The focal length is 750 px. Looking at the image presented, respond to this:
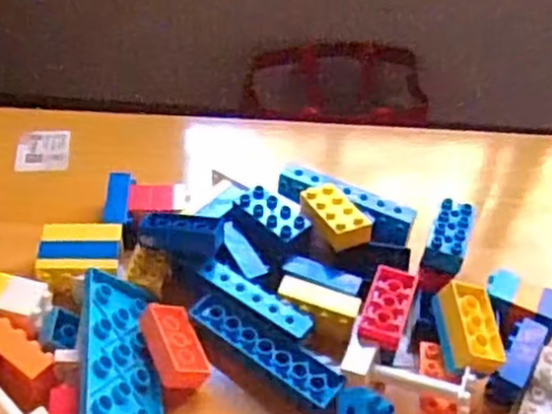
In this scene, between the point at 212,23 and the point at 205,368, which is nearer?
the point at 205,368

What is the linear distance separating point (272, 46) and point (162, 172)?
0.620 meters

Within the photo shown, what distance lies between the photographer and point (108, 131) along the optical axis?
0.787 meters

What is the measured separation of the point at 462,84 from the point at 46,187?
0.817 meters

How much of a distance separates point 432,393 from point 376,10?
0.859 m

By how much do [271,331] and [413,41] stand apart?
32.62 inches

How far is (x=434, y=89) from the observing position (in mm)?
1282

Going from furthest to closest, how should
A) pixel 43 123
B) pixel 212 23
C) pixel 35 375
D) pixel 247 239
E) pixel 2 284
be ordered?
pixel 212 23
pixel 43 123
pixel 247 239
pixel 2 284
pixel 35 375

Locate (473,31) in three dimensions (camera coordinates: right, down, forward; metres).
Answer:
(0.334, -0.297, 1.267)

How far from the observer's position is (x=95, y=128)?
0.783 m

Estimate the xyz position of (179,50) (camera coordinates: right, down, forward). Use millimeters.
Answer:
(-164, -267, 1273)

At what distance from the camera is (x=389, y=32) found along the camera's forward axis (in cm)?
126.4

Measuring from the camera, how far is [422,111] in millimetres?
1300

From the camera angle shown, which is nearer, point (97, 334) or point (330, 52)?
point (97, 334)

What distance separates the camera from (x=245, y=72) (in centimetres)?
130.3

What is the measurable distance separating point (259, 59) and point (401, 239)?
70.6 cm

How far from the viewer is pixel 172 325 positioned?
1.843ft

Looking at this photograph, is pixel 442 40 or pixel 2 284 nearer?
pixel 2 284

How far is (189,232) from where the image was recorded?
598 mm

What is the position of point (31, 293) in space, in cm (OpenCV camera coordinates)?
(-18.8, 6.6, 57.1)

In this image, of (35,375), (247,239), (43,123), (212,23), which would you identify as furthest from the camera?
(212,23)

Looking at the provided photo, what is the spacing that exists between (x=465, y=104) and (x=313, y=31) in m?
0.290

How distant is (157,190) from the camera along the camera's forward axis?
0.663 meters
